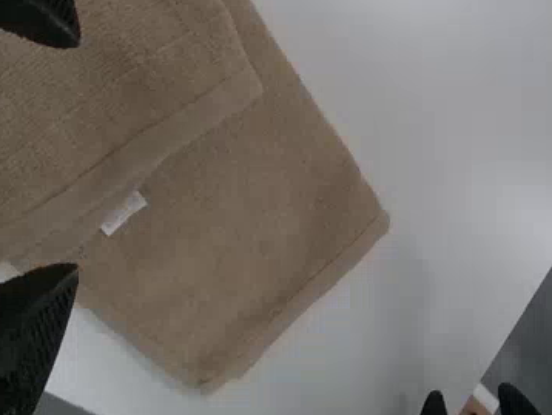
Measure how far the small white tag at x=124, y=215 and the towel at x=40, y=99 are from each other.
As the crow flies, the small white tag at x=124, y=215 to the towel at x=40, y=99 is 76 millimetres.

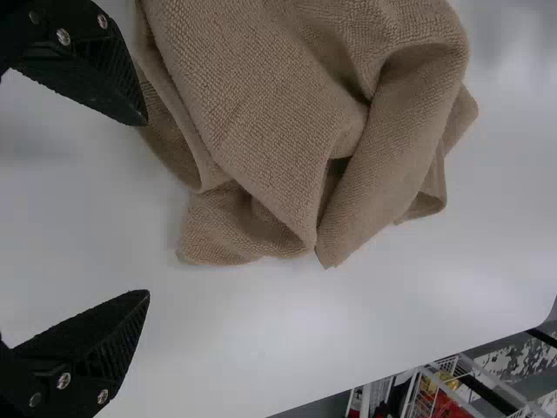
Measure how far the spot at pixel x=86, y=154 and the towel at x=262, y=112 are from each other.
As the crow flies, the spot at pixel x=86, y=154 to the towel at x=262, y=112 is 113 millimetres.

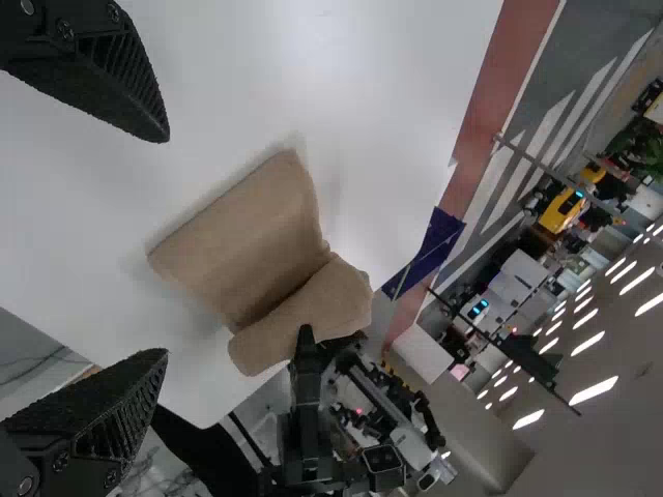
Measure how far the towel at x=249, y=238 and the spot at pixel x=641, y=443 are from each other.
As the crow flies, the towel at x=249, y=238 to the spot at pixel x=641, y=443 is 5258 millimetres.

